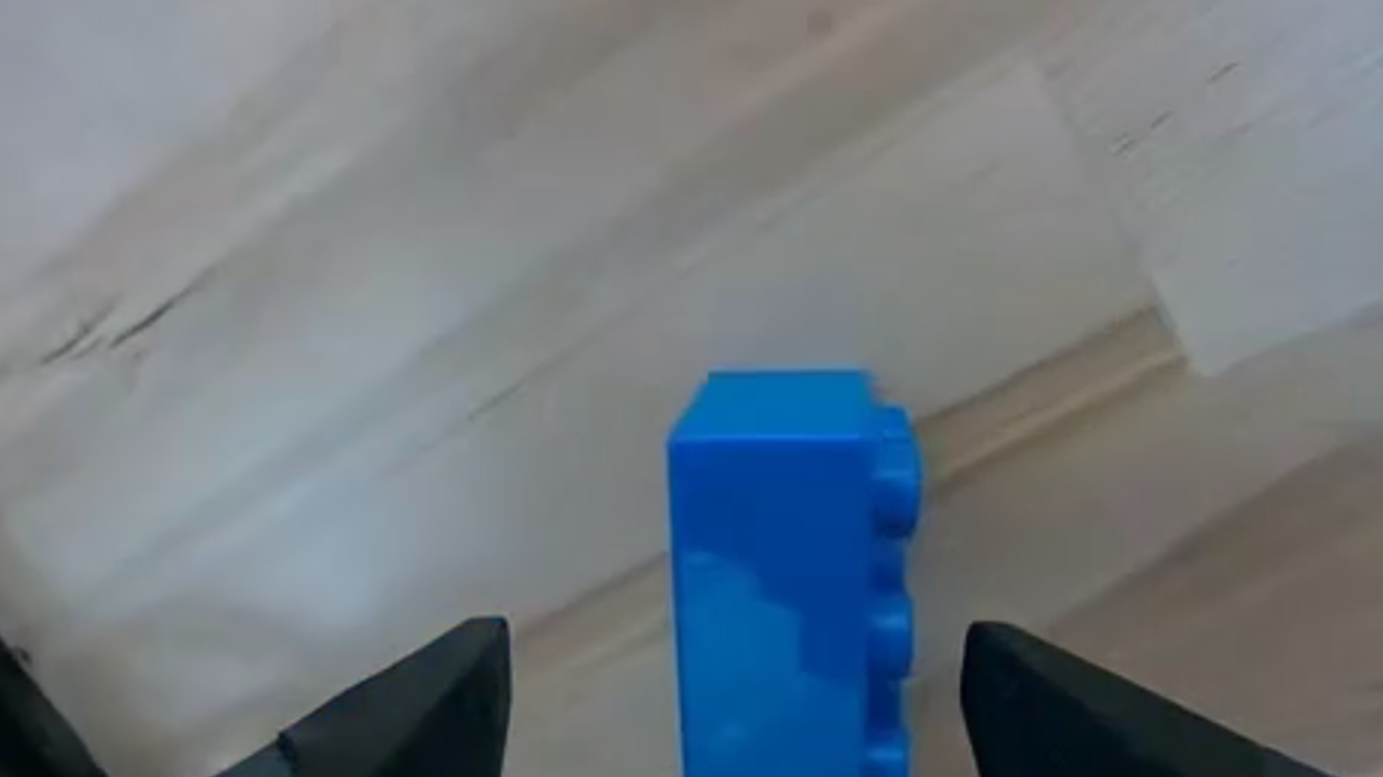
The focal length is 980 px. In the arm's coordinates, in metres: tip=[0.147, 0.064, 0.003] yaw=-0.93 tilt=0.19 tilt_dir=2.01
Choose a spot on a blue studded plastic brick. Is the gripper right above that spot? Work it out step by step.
Blue studded plastic brick: at (790, 448)
Where the gripper would land: (757, 670)
Error right in the picture: about 0.003 m
Error up in the picture: about 0.028 m
Picture right, in the arm's axes = (cos(yaw), sin(yaw)) = (cos(-0.93), sin(-0.93)) = (0.598, -0.802)
Picture up, in the arm's axes = (-sin(yaw), cos(yaw)) = (0.802, 0.598)
Move = error right * picture right + error up * picture up = 0.003 * (0.598, -0.802) + 0.028 * (0.802, 0.598) = (0.024, 0.014) m
Target = tip + move = (0.147, 0.064) + (0.024, 0.014) = (0.171, 0.078) m
Distance to move = sqrt(0.024^2 + 0.014^2) = 0.028 m
Lined up (within 0.02 m)? 0.028 >= 0.02, so no
